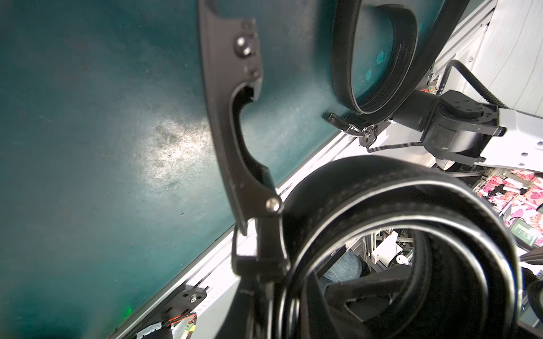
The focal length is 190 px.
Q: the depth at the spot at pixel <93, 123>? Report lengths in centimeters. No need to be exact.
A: 15 centimeters
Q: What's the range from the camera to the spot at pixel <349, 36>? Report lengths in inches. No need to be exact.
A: 8 inches
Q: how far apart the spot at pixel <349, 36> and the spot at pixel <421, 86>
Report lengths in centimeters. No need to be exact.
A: 25 centimeters
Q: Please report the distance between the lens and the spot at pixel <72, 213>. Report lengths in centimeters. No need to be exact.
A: 18 centimeters
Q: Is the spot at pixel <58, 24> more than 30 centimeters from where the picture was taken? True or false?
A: False
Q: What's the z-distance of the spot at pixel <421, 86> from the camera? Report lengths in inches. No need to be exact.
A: 14 inches
